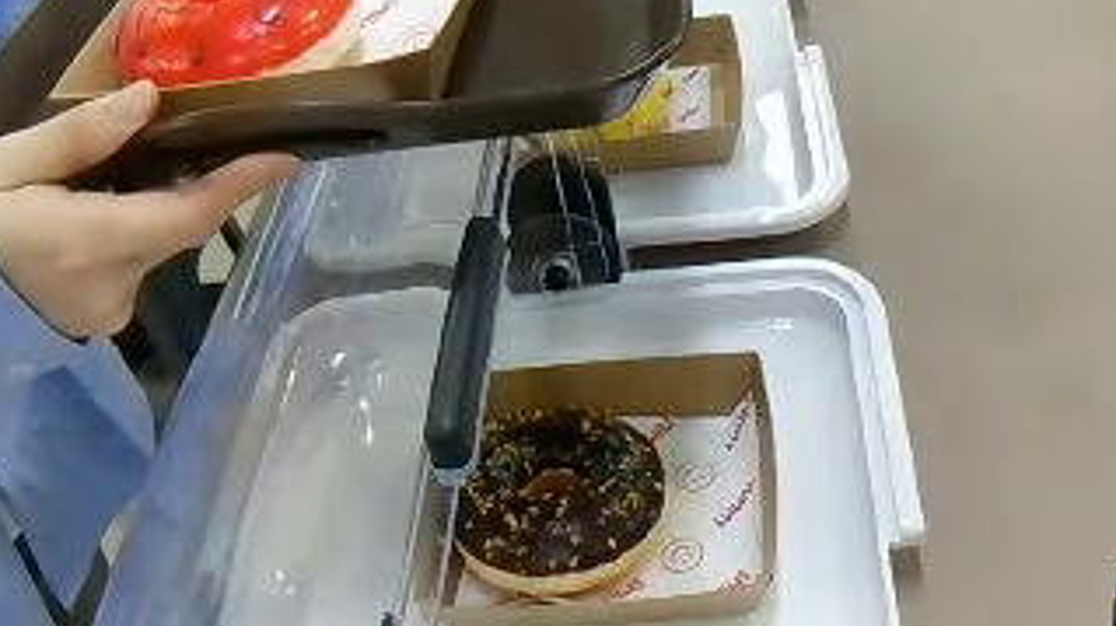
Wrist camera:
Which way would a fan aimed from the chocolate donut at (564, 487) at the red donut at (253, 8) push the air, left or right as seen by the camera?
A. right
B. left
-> B
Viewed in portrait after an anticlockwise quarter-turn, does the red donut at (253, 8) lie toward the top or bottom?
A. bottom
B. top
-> A
